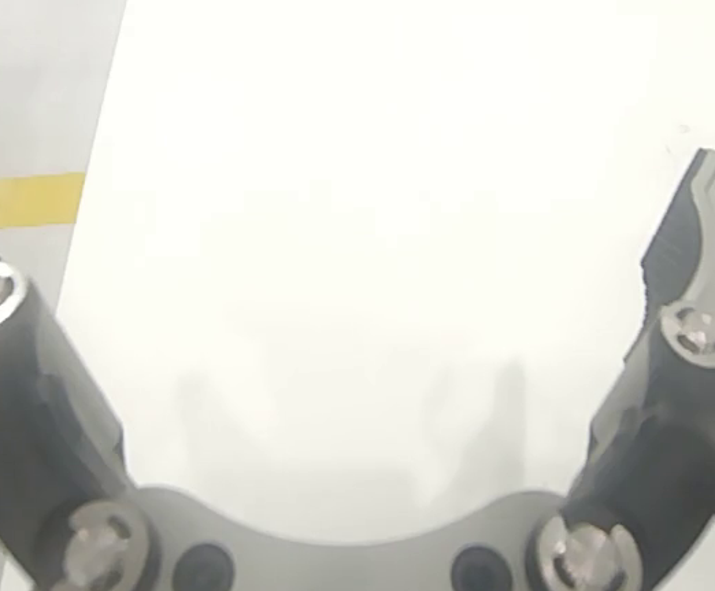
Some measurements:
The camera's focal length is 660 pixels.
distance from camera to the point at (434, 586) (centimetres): 6.8
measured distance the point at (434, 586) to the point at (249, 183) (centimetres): 28.0
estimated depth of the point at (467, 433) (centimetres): 27.4
